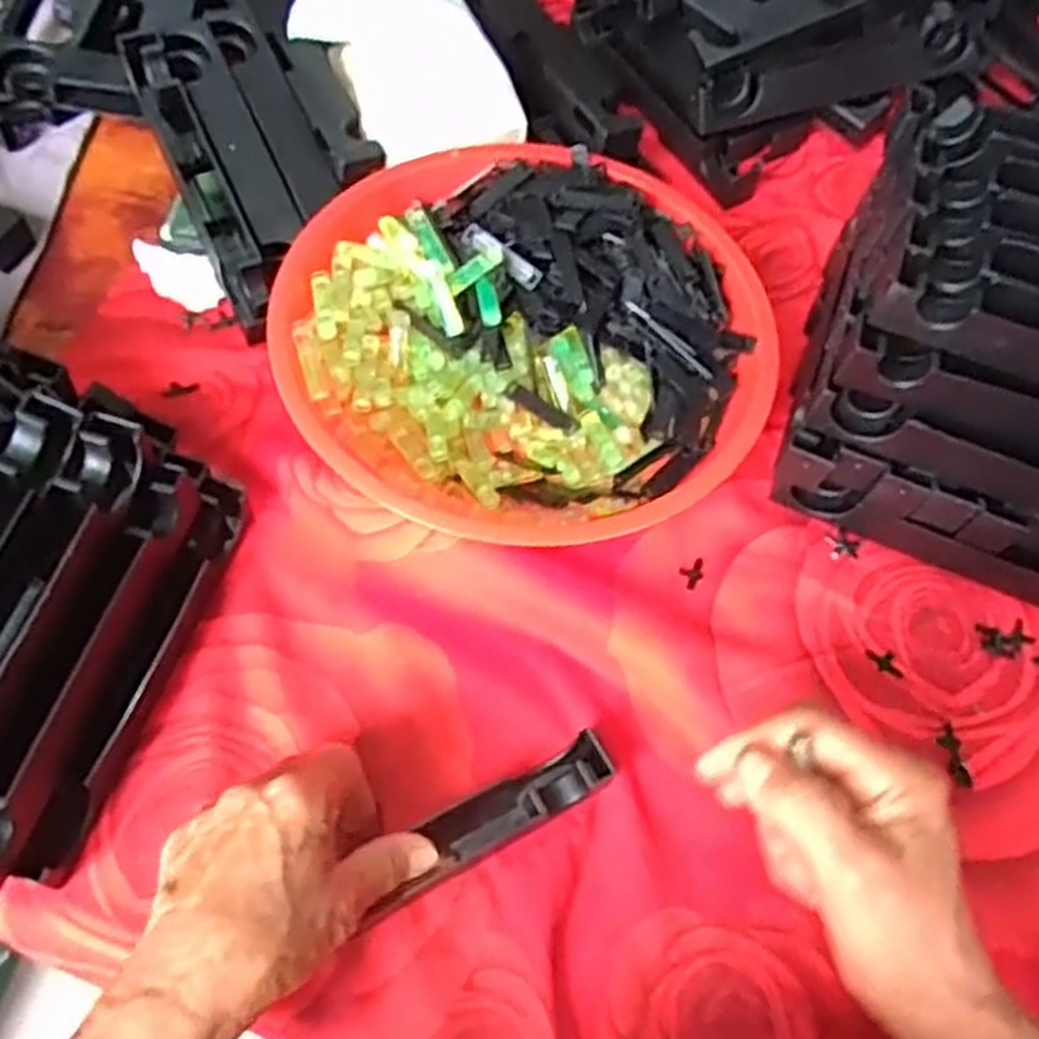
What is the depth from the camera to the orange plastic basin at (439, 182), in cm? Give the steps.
Edge pixels: (265, 344), (779, 344)
Real span across the line of sight ≈ 27.5 cm
Apparent span = 779 - 265 = 514 px
Focal length ≈ 940 px
Depth = focal length × real span / apparent span = 940 × 27.5 / 514 = 50.3 cm
